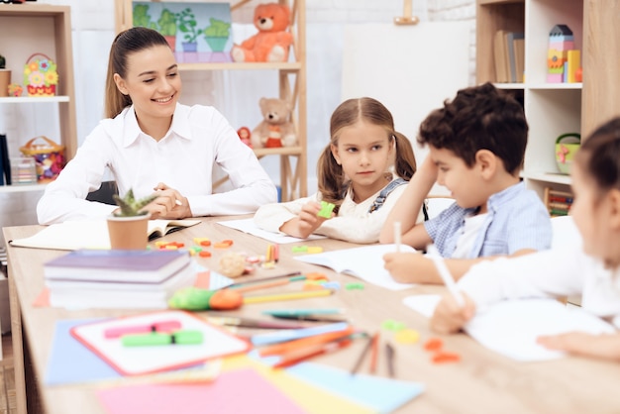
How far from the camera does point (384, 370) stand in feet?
2.89

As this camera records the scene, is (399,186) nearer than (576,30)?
Yes

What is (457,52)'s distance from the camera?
141 inches

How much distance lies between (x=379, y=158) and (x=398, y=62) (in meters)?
1.84

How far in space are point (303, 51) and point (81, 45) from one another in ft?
3.52

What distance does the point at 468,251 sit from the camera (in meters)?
1.38

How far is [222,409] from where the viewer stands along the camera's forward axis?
0.78 meters

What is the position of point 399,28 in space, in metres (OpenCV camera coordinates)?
(0.42, -0.84, 3.51)

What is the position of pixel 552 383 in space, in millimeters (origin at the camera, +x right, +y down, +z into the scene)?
(267, 195, 829)

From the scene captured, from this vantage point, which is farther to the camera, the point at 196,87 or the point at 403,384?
the point at 196,87

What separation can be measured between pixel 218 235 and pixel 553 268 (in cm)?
93

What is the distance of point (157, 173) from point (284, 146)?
4.44 feet

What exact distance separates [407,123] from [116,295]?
8.39ft

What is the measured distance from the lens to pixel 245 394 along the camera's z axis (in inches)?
32.4

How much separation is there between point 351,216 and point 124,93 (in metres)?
1.06

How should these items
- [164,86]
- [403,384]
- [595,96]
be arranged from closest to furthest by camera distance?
[403,384] < [164,86] < [595,96]

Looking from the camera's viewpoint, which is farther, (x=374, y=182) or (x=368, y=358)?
(x=374, y=182)

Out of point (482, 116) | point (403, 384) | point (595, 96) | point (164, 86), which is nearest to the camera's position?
point (403, 384)

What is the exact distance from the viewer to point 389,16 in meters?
4.14

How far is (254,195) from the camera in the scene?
2.26 m

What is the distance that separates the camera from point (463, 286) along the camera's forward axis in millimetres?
1063

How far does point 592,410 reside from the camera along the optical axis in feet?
2.51

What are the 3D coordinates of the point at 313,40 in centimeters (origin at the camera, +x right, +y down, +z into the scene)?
(2, -90, 405)
